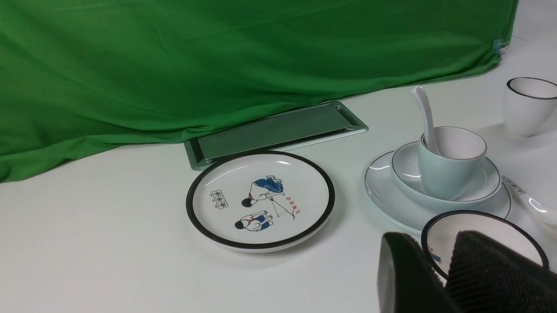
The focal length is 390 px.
Operator: Looking at this photo, what's the depth of point x=48, y=129? (Unit: centimeters) A rough figure will do.
Robot: 60 cm from the camera.
Operator: Looking at this photo, what's the depth of point x=101, y=243? (Unit: centimeters) A rough figure will do.
Robot: 48 cm from the camera.
Operator: Looking at this photo, what's the depth of point x=479, y=177? (Unit: centimeters) A rough figure will do.
Robot: 48 cm from the camera.
Operator: Looking at this photo, what's the depth of point x=511, y=54? (Unit: centimeters) A rough figure will do.
Robot: 91 cm from the camera.
Operator: Looking at this photo, what's the depth of point x=202, y=301? (Unit: centimeters) A rough figure will do.
Robot: 41 cm from the camera.
Operator: Looking at this photo, what's the depth of point x=182, y=151? (Unit: centimeters) A rough figure will do.
Robot: 63 cm from the camera.
Operator: Could you estimate how far point x=13, y=210 is from the camera? (Unit: centimeters) A rough figure will do.
Robot: Approximately 53 cm.
Operator: How far is point x=202, y=301 from point x=48, y=129? (Unit: centimeters) A rough figure will do.
Robot: About 38 cm apart.
